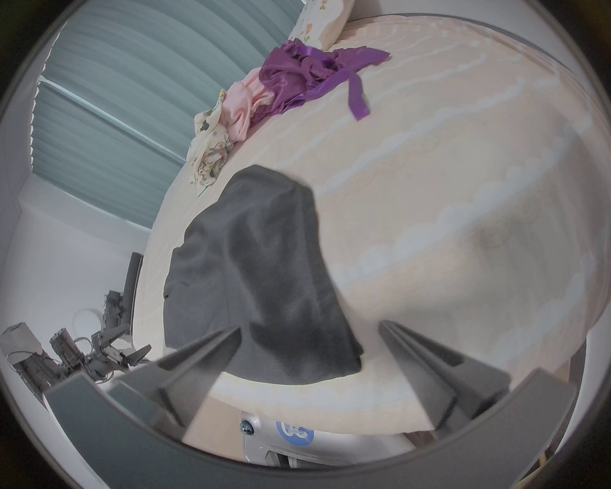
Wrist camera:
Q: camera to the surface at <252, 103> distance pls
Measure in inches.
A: 10.3
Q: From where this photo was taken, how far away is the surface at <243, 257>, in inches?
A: 5.1
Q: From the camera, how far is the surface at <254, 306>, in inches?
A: 4.3
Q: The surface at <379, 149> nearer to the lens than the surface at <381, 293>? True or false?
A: False.
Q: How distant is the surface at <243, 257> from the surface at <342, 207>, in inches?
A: 3.5
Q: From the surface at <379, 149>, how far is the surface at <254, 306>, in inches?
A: 6.2
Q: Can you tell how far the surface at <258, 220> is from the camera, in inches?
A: 5.4
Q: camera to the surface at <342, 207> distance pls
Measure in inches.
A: 4.9
